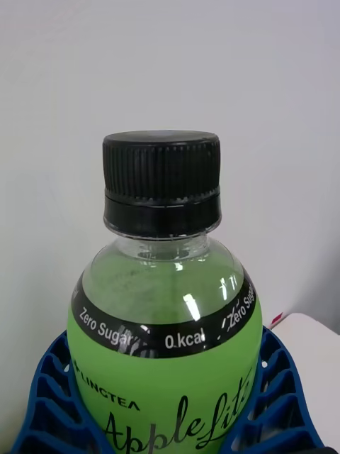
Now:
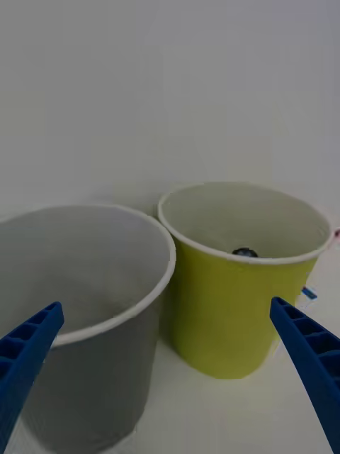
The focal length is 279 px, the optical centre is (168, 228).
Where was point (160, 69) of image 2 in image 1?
out of view
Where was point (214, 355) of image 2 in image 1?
out of view
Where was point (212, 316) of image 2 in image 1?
out of view
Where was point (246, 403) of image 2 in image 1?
out of view
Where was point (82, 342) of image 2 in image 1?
out of view
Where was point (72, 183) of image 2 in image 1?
out of view
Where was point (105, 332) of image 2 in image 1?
out of view
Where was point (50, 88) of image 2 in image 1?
out of view
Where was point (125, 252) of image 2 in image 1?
out of view
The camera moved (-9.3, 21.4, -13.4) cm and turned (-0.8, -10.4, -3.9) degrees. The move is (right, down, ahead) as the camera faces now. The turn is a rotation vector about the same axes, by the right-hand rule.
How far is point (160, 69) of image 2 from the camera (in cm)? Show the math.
Match in image 1: out of view, so can't triangulate
Depth ≈ 34.9 cm
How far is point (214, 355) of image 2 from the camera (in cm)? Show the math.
Match in image 1: out of view, so can't triangulate
Depth ≈ 36.4 cm
